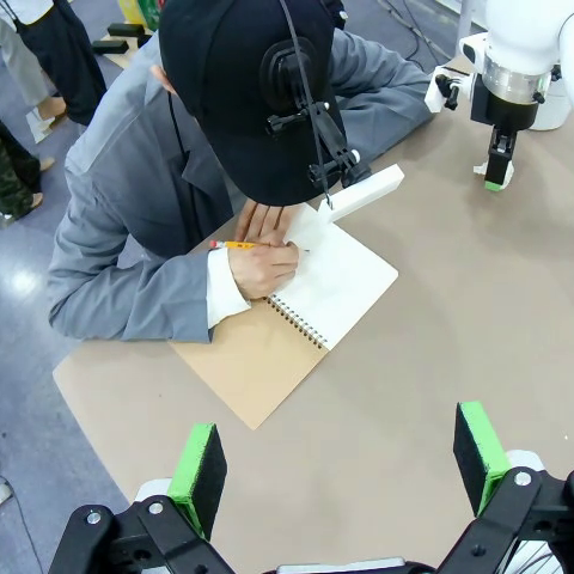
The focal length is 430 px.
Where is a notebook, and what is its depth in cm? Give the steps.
Pixel: (266, 347)
Edge pixels: (211, 388), (354, 239)
Apparent size = √((354 - 211)² + (388 - 239)²) = 207 px
Real size ≈ 28.1 cm
Distance from the camera = focal length × real size / apparent size = 430 × 28.1 / 207 = 58.4 cm
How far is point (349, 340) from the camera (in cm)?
55.2
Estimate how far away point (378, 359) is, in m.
0.540
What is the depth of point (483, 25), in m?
1.866
